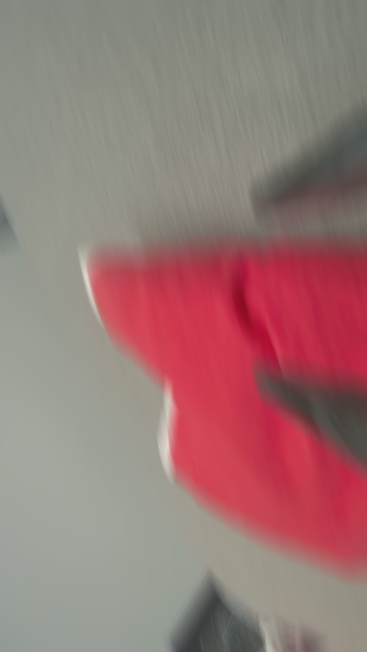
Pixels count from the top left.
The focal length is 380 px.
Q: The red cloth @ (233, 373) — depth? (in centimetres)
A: 14.3 cm
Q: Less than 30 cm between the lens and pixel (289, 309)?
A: Yes
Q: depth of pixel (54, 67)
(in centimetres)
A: 18.2 cm
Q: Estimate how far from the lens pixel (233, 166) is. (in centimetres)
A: 14.8 cm
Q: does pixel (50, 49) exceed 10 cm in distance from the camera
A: Yes
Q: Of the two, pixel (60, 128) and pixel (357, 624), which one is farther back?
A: Pixel (357, 624)
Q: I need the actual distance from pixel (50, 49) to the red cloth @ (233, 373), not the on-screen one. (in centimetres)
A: 17.8 cm
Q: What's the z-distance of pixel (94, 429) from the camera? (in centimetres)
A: 73.1 cm
